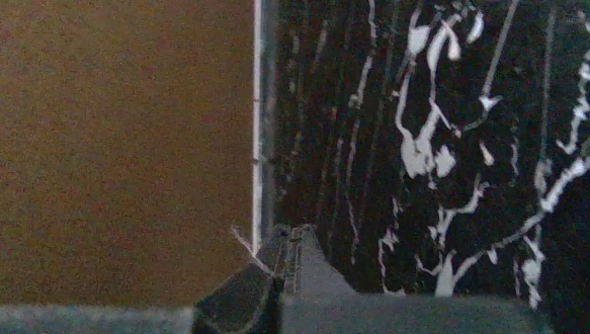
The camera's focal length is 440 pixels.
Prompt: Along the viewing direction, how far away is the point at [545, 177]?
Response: 7.4 cm

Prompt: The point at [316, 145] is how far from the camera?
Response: 20.1 cm

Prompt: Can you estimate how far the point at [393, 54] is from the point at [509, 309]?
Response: 10.5 cm

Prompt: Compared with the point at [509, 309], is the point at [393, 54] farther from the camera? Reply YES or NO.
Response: YES

